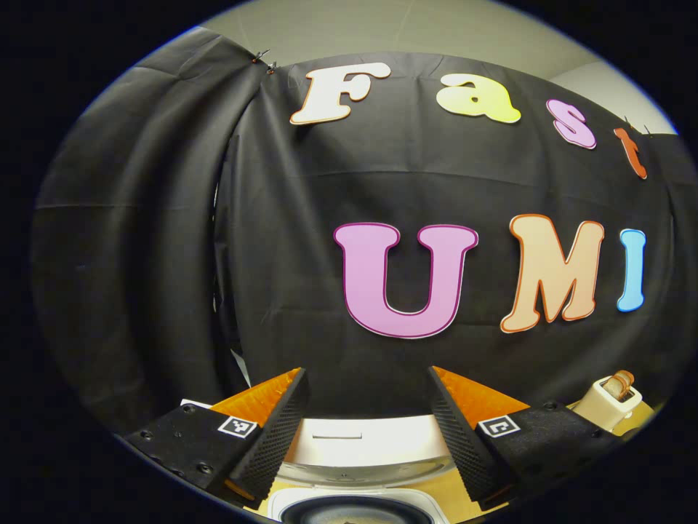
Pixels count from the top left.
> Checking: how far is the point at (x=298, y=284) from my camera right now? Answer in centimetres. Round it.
About 50 cm.
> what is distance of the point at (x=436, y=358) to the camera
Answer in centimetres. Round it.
Somewhere near 44 cm.
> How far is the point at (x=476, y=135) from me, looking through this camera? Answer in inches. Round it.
It's roughly 16 in from the lens.
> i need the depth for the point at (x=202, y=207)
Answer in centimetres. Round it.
Approximately 45 cm.
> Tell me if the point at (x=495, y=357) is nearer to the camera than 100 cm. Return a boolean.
true
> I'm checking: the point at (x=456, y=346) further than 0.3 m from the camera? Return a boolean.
true
